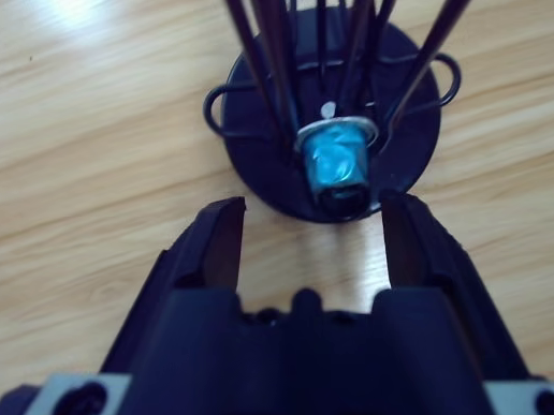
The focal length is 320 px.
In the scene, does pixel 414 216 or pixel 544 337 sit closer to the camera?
pixel 414 216

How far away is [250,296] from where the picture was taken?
165 mm

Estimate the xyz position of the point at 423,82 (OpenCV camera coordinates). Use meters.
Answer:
(0.073, -0.063, 0.155)

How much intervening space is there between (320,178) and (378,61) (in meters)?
0.077

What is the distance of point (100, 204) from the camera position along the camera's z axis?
180 mm

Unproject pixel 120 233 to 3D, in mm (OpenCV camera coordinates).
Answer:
(-83, 14, 177)

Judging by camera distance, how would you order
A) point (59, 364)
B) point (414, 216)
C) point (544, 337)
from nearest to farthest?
point (414, 216) < point (544, 337) < point (59, 364)

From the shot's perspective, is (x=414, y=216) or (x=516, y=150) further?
(x=516, y=150)

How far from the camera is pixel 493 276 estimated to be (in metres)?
0.150

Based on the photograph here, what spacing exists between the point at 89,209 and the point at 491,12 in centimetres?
24.0

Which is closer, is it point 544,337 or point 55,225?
point 544,337

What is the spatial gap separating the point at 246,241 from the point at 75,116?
11.9 cm

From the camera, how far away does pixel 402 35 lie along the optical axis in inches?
6.41

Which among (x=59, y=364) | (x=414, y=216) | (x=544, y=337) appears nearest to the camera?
(x=414, y=216)

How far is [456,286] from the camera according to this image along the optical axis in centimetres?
6.7

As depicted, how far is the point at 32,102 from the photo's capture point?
0.191 metres

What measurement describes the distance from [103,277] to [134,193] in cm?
4.7

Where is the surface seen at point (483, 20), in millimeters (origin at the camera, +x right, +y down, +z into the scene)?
(110, -100, 162)

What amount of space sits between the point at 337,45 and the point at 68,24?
0.509ft

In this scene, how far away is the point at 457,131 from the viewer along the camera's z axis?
0.521 ft

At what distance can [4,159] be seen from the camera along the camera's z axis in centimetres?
19.0

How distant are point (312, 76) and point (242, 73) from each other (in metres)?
0.036

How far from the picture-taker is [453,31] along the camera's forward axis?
16.4cm
